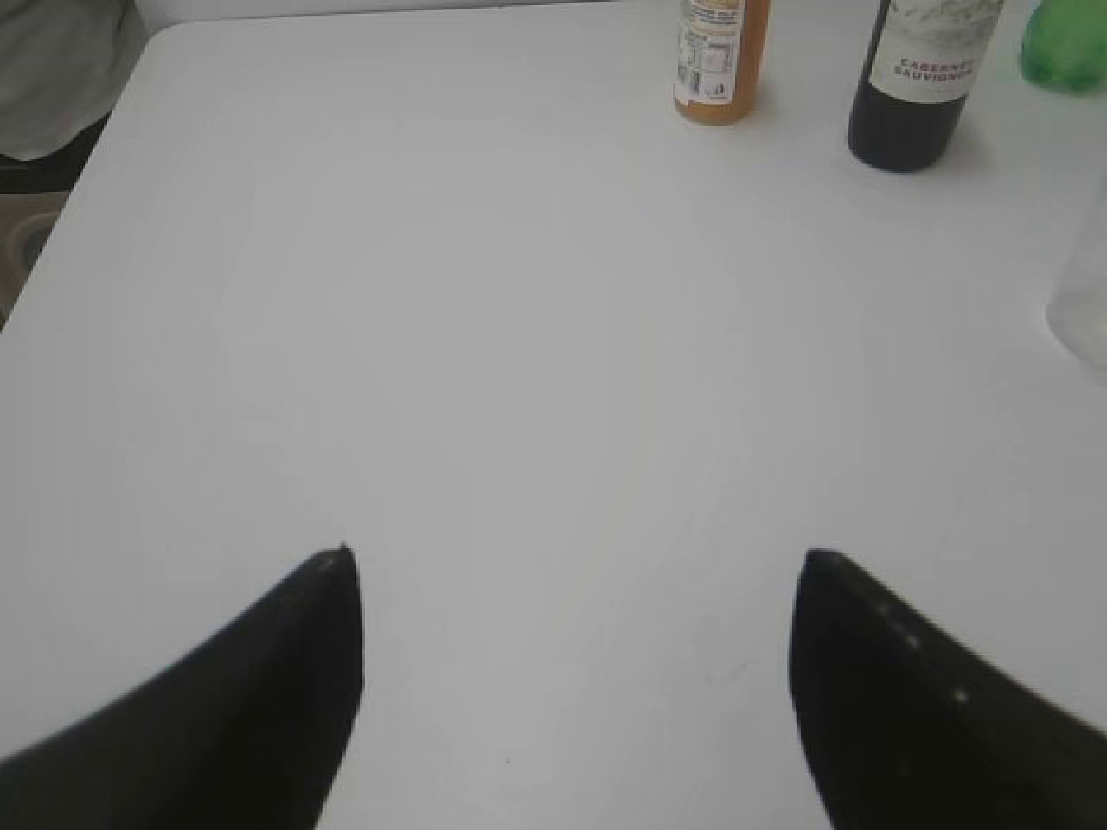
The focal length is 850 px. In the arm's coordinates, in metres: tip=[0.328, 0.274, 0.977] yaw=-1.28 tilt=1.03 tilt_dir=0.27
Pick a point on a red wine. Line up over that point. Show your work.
Red wine: pixel (917, 89)
Where the gripper would land: below the picture
Offset right in the picture ~ 0.181 m
Offset up in the picture ~ 0.337 m
Picture right, in the arm's axes = (cos(yaw), sin(yaw)) = (cos(-1.28), sin(-1.28)) = (0.287, -0.958)
Picture up, in the arm's axes = (-sin(yaw), cos(yaw)) = (0.958, 0.287)
Move = offset right * picture right + offset up * picture up = 0.181 * (0.287, -0.958) + 0.337 * (0.958, 0.287) = (0.375, -0.077) m
Target = tip + move = (0.328, 0.274) + (0.375, -0.077) = (0.703, 0.197) m
Length of the move = sqrt(0.375**2 + (-0.077)**2) = 0.383 m
Lined up already (within 0.02 m)? 0.383 >= 0.02, so no
